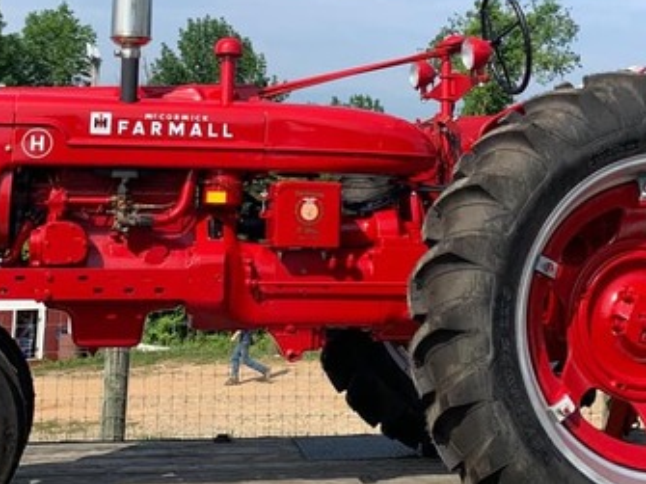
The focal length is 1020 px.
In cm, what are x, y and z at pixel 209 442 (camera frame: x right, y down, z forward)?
(-52, 92, 474)

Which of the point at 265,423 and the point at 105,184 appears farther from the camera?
the point at 265,423

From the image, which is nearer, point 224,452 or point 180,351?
point 224,452

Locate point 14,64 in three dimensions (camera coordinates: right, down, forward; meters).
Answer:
(-10.71, -6.16, 35.32)

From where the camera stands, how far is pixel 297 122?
3553 millimetres

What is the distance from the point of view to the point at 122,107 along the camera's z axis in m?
3.45

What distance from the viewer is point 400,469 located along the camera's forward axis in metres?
4.19

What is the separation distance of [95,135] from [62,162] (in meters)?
0.14

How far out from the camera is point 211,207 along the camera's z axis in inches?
139

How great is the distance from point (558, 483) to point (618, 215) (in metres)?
0.97

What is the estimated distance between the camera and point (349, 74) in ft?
12.8

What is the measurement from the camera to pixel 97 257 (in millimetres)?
3473

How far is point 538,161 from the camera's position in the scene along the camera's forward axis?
281cm

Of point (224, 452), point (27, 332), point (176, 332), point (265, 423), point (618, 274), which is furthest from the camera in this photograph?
point (176, 332)

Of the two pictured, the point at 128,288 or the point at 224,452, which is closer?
the point at 128,288

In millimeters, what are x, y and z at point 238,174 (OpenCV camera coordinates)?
(-295, -235, 3551)

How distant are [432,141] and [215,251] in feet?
3.06

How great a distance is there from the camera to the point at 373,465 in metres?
4.23

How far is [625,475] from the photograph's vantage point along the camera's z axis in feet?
9.47

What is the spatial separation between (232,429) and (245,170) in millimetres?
7170

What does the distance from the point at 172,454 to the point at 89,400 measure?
9.40 metres

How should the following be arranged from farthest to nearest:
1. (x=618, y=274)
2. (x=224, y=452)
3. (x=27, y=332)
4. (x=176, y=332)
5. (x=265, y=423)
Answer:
(x=176, y=332)
(x=27, y=332)
(x=265, y=423)
(x=224, y=452)
(x=618, y=274)

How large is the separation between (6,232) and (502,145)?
5.53 feet
